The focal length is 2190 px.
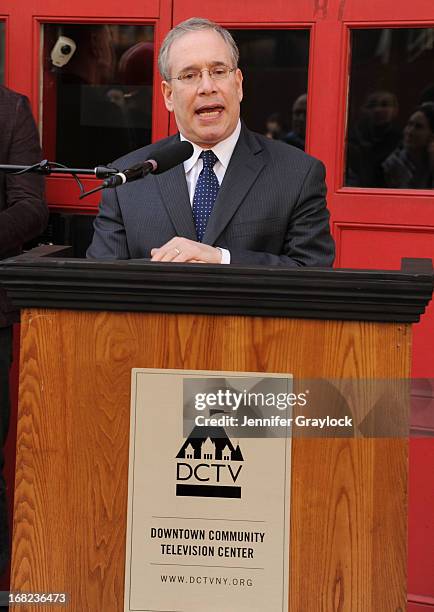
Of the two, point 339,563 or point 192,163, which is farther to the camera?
point 192,163

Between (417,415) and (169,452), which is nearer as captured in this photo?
(169,452)

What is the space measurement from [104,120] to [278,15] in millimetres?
869

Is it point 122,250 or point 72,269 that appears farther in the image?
point 122,250

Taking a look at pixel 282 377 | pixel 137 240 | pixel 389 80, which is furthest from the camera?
pixel 389 80

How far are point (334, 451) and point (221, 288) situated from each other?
34 cm

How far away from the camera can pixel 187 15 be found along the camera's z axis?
734 centimetres

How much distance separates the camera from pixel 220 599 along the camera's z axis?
150 inches

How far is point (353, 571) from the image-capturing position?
380 centimetres

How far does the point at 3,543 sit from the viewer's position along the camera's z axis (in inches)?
290

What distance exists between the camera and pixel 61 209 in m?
7.71

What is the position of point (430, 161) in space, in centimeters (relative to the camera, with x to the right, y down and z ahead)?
(68, -46, 701)

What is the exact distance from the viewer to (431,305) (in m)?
6.92

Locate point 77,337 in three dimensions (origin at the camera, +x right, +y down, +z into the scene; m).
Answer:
(-0.25, 0.06, 3.89)

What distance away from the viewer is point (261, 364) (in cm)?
378

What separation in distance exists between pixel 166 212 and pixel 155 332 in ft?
4.83

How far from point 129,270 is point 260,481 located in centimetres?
44

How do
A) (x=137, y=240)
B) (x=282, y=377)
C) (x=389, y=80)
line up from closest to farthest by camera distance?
(x=282, y=377), (x=137, y=240), (x=389, y=80)

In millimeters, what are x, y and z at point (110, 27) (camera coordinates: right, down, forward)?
(-370, -968, 7605)

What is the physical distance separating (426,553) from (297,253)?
2.16 meters

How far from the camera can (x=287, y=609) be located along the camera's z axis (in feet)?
12.5

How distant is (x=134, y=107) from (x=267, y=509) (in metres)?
3.95

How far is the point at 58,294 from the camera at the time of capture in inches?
152
